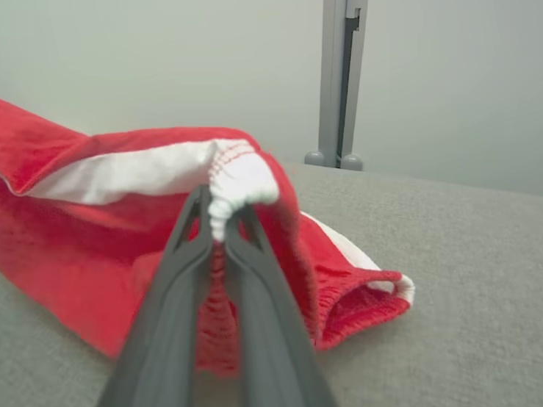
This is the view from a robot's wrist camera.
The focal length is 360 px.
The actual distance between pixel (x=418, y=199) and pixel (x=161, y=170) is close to 31 cm.
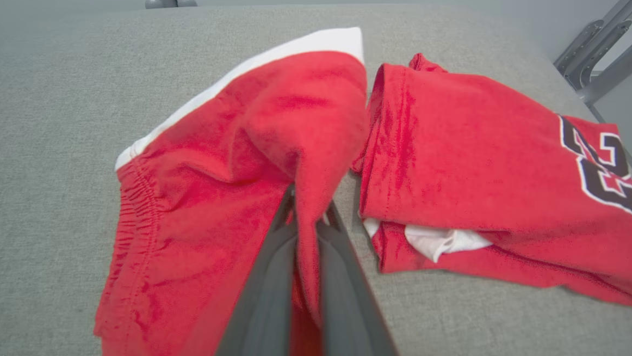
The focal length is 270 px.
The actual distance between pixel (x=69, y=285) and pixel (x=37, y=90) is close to 19 cm.
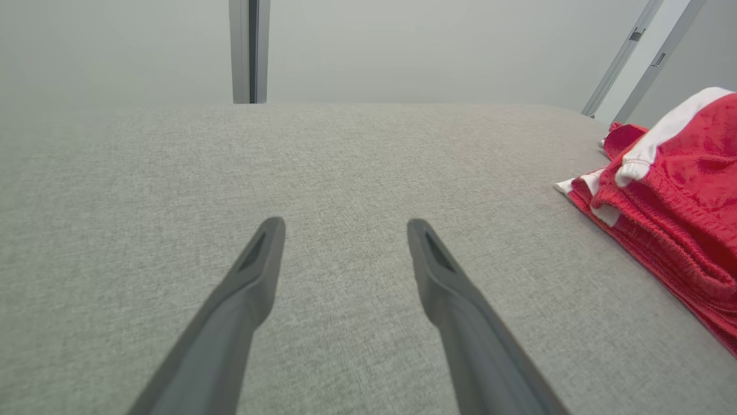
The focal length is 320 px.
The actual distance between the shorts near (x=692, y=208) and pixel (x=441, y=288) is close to 23 cm.
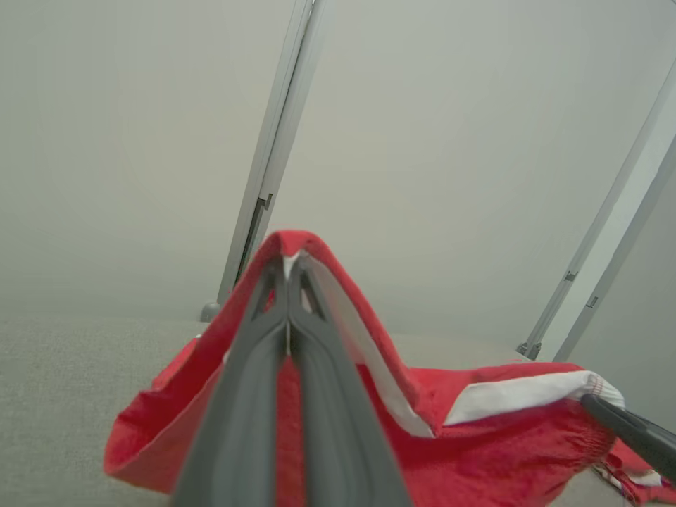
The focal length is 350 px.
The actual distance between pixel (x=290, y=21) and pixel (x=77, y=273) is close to 60 cm.
